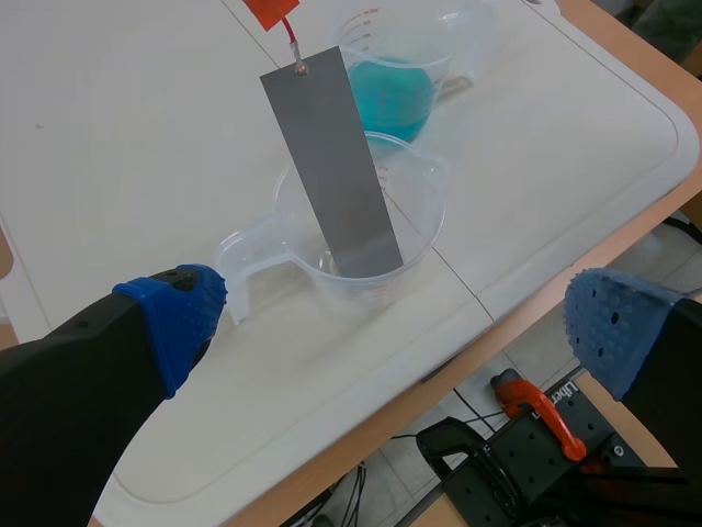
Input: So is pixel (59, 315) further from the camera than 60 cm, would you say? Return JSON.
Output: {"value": false}
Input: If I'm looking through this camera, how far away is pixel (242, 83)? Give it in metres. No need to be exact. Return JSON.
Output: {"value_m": 0.37}
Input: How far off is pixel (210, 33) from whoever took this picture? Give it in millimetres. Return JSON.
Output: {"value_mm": 397}
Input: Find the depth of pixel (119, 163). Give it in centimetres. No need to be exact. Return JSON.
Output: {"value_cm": 34}
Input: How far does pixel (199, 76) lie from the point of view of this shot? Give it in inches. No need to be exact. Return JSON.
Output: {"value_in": 15}
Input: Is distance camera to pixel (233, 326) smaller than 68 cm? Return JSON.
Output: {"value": true}
